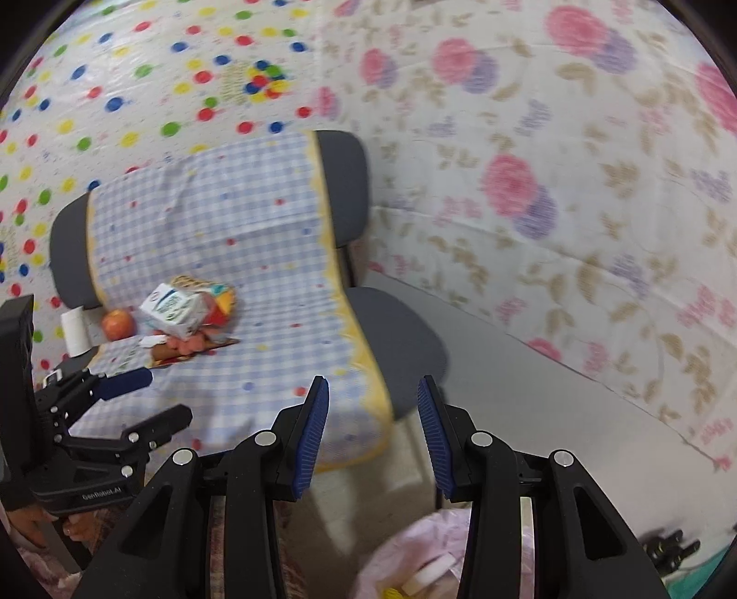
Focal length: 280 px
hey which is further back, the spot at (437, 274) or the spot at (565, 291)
The spot at (437, 274).

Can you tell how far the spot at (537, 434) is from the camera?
49.9cm.

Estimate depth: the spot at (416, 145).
52.6cm.

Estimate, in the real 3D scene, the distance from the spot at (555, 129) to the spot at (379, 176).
44.8cm.

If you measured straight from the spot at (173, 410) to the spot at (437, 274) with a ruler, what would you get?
56.8cm.

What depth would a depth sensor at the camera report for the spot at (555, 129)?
29.1cm.

